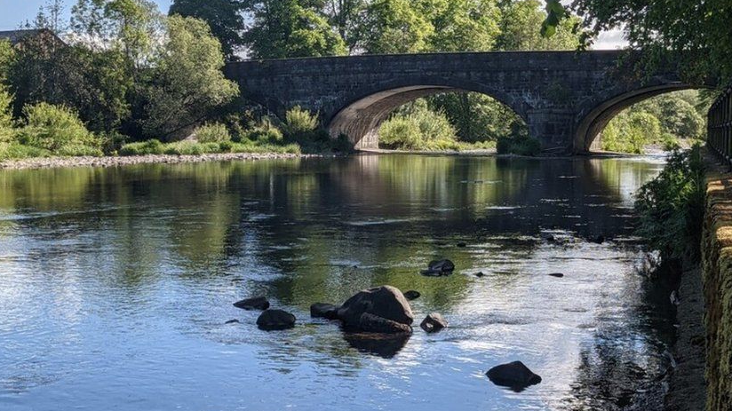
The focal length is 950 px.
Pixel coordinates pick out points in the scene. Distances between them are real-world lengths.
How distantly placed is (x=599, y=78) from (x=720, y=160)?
28.4 metres

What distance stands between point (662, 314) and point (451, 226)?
664 centimetres

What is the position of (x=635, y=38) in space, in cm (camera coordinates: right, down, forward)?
(378, -234, 1322)

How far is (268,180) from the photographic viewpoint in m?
25.3

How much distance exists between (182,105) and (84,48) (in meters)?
5.08

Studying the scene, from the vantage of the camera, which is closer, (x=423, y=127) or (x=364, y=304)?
(x=364, y=304)

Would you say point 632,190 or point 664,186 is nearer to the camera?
point 664,186

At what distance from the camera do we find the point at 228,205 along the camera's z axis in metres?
18.3

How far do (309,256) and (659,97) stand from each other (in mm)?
69879

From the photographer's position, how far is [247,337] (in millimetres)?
7418

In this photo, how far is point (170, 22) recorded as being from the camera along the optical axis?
45706 millimetres

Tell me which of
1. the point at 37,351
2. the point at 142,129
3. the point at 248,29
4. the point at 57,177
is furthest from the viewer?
the point at 248,29

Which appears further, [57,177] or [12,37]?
[12,37]

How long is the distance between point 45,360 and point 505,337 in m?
3.43

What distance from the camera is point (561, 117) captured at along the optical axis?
4122 cm

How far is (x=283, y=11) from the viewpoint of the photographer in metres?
56.1

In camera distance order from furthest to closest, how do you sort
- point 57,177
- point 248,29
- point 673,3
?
point 248,29 > point 57,177 > point 673,3

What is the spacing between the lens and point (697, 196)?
32.1 ft

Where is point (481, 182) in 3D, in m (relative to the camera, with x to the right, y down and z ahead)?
(3.02, -0.60, 24.64)

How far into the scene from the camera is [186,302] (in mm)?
8779

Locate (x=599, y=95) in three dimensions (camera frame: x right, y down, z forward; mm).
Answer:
(9868, -4662, 39955)

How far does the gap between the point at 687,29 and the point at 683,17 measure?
59cm

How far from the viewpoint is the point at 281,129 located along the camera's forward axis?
47065 millimetres
